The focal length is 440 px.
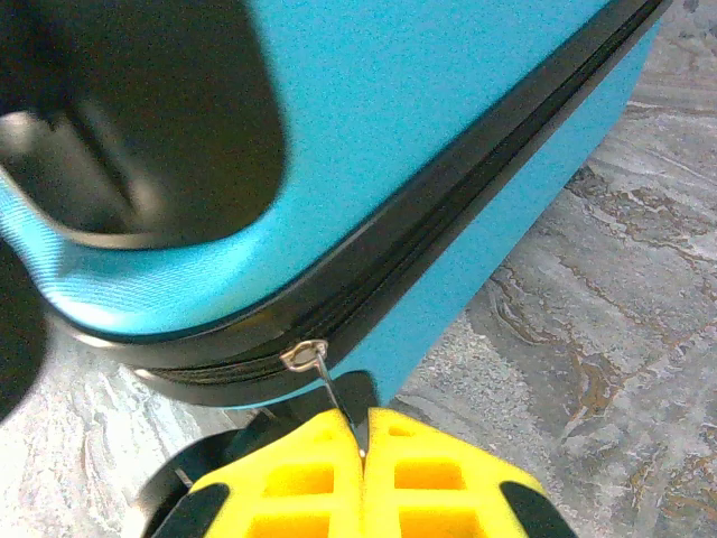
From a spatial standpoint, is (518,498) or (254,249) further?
(254,249)

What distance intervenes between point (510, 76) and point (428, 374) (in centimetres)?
14.8

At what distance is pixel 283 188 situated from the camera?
0.09 m

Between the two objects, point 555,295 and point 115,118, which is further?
point 555,295

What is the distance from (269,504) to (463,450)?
0.03 m

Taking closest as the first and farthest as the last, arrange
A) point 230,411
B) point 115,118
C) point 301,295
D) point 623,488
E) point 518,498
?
1. point 518,498
2. point 115,118
3. point 301,295
4. point 623,488
5. point 230,411

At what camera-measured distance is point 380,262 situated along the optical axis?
0.12m

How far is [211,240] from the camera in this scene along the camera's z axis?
98mm

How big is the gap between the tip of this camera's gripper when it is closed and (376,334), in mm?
54

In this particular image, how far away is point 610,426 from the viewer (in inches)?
7.79

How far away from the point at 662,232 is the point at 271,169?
10.17 inches

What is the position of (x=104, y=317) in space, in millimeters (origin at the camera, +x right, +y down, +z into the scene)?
(-58, 11, 99)

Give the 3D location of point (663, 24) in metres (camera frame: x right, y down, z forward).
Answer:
(0.277, -0.224, 0.396)

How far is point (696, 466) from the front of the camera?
0.18m

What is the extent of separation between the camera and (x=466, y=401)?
218 mm

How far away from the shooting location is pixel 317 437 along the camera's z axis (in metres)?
0.08

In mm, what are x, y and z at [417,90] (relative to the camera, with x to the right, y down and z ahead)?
(15, -46, 112)

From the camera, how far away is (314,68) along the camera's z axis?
8.6 cm

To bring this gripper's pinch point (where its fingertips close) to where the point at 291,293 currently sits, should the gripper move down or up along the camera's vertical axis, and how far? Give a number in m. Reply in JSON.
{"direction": "up", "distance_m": 0.030}

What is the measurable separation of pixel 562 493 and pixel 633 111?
0.944ft

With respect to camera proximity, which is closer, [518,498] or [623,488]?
[518,498]

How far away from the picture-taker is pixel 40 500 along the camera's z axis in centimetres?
22.9

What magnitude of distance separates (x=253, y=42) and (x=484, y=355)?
0.20 m

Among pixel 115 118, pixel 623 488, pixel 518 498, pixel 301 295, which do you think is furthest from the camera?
pixel 623 488

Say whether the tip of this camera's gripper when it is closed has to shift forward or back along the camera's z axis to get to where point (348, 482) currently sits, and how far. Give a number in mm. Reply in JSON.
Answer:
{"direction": "back", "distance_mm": 29}

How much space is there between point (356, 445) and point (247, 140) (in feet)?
0.20

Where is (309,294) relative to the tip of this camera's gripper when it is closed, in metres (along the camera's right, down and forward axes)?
(-0.013, -0.029, 0.014)
